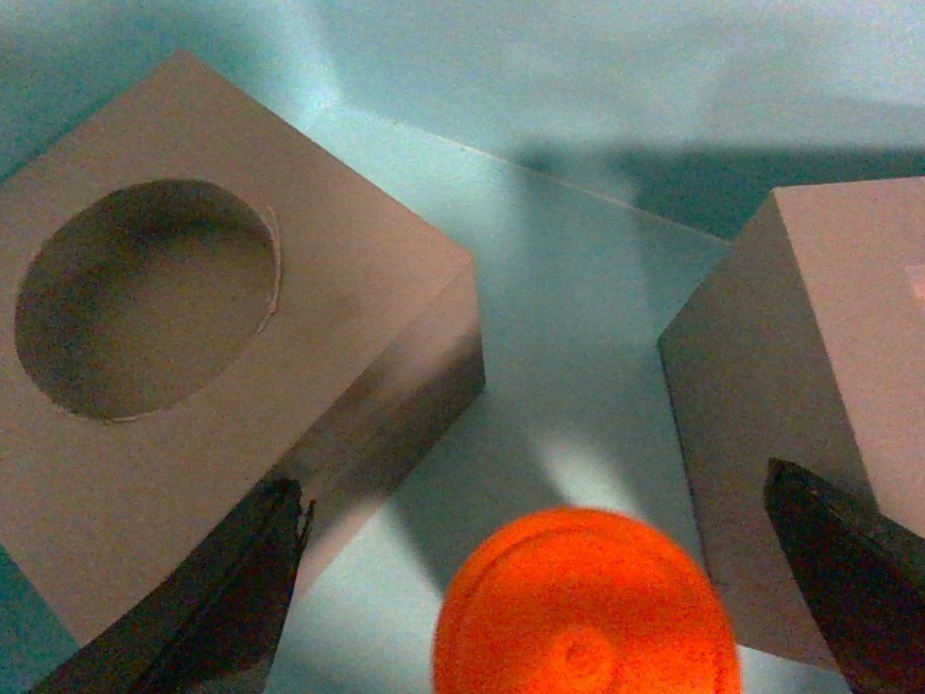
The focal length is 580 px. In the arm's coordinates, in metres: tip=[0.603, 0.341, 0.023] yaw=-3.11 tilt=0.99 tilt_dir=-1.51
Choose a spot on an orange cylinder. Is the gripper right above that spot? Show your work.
Orange cylinder: pixel (586, 616)
Where the gripper would land: (508, 482)
Offset right in the image ~ 0.010 m
Offset up in the image ~ -0.021 m
Image right, in the arm's axes = (cos(yaw), sin(yaw)) = (cos(-3.11), sin(-3.11)) = (-1.000, -0.032)
Image up, in the arm's axes = (-sin(yaw), cos(yaw)) = (0.032, -1.000)
Move = offset right * image right + offset up * image up = 0.010 * (-1.000, -0.032) + (-0.021) * (0.032, -1.000) = (-0.011, 0.021) m
New position = tip + move = (0.603, 0.341) + (-0.011, 0.021) = (0.592, 0.362) m
Distance to move = sqrt((-0.011)**2 + 0.021**2) = 0.024 m
Lined up (within 0.02 m)? 0.024 >= 0.02, so no
